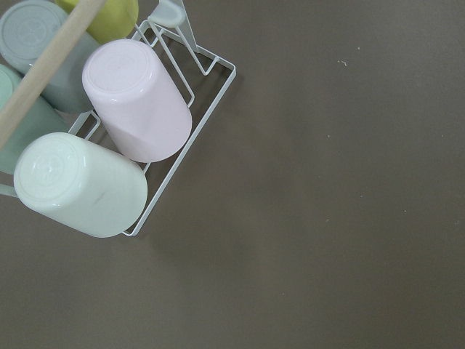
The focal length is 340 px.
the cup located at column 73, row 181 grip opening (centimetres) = 6
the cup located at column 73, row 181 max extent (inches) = 4
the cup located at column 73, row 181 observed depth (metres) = 0.23
